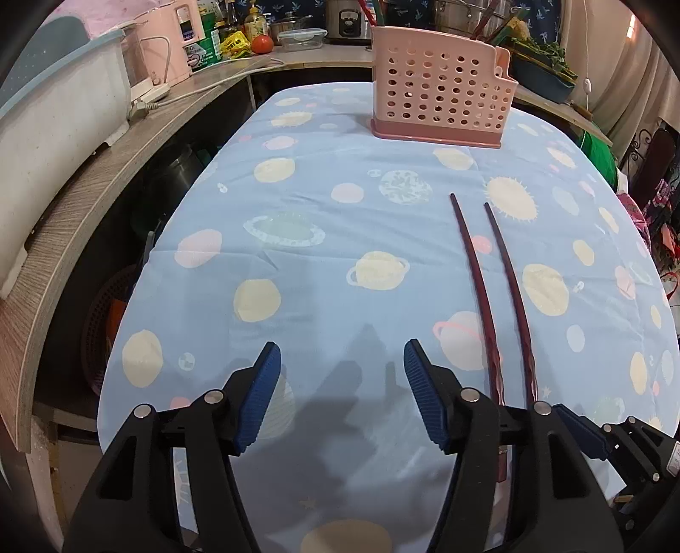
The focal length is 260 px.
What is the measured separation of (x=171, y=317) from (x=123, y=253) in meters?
0.460

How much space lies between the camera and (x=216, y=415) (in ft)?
0.222

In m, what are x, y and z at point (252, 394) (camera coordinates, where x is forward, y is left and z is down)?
(0.081, 0.031, 0.042)

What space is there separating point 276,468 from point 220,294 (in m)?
0.127

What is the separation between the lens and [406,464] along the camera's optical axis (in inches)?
4.59

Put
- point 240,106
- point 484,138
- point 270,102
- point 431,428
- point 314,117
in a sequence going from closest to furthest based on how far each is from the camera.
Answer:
point 431,428
point 484,138
point 314,117
point 270,102
point 240,106

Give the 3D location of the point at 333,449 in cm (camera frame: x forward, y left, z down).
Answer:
(12.4, 0.4, 9.8)

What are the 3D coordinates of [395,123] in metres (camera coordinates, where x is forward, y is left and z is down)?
(0.275, -0.066, -0.186)

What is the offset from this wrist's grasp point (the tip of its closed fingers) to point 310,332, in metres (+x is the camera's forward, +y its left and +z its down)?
(0.033, 0.019, 0.001)

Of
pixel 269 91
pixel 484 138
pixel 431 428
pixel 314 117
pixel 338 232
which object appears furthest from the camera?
pixel 269 91

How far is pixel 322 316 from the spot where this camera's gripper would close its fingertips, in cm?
4.1

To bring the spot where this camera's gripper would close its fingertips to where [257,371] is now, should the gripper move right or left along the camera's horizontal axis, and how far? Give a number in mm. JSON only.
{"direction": "left", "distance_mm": 32}

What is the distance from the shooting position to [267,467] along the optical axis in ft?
0.385

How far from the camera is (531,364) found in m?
0.137

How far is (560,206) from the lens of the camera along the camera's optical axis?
0.221 metres

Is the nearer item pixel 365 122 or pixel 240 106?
pixel 365 122

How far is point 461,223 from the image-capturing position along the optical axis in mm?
207

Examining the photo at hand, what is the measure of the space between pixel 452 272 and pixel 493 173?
16.0 cm

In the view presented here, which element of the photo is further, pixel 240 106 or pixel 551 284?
pixel 240 106

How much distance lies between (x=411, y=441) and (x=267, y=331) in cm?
11.3

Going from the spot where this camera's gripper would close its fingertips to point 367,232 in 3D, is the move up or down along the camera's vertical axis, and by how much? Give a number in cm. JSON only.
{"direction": "up", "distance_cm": 6.9}

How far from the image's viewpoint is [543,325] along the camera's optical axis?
153 millimetres

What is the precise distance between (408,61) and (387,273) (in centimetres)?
23.5

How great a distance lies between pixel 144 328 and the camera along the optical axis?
0.542 feet

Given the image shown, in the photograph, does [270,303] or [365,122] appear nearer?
[270,303]

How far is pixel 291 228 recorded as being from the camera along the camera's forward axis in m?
0.211

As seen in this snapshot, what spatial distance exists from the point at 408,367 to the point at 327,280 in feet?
0.292
